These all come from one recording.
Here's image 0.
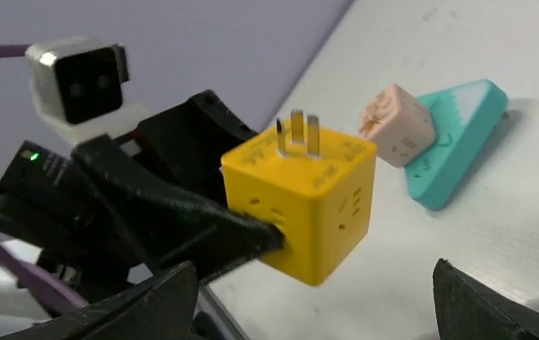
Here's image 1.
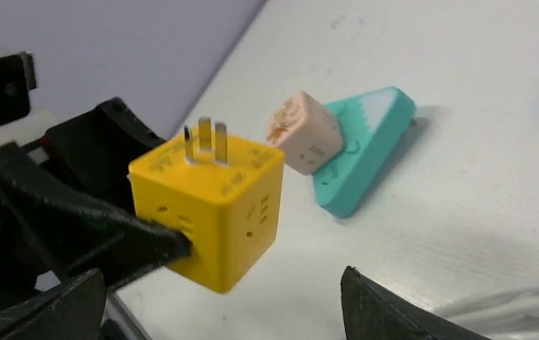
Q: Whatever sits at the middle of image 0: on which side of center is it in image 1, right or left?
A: left
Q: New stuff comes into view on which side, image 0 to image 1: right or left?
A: right
